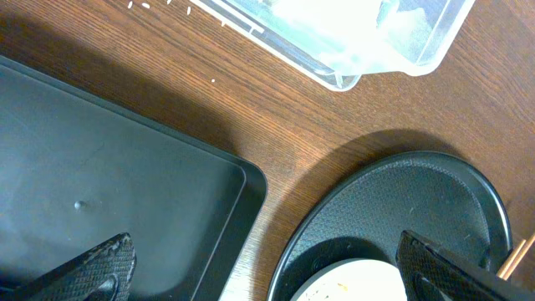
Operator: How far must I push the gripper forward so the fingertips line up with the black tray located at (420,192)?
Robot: around 21 centimeters
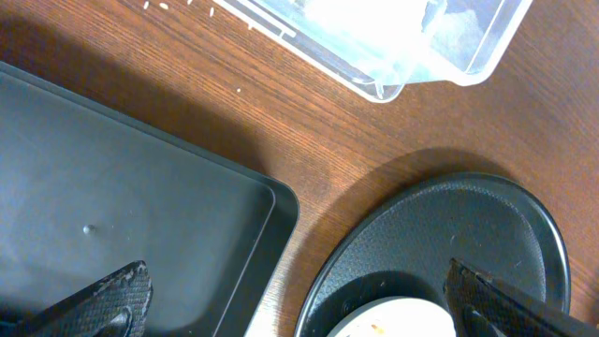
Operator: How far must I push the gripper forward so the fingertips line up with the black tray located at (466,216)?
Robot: around 21 centimeters
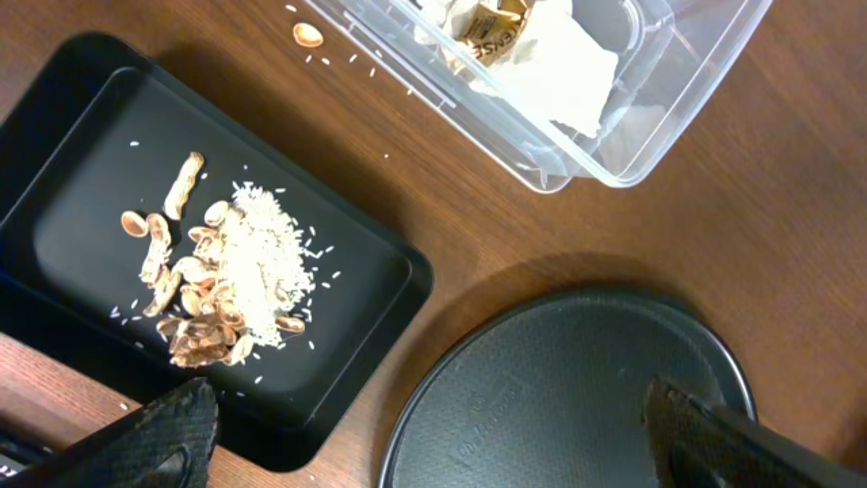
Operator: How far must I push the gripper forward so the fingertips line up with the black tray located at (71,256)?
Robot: around 19 centimeters
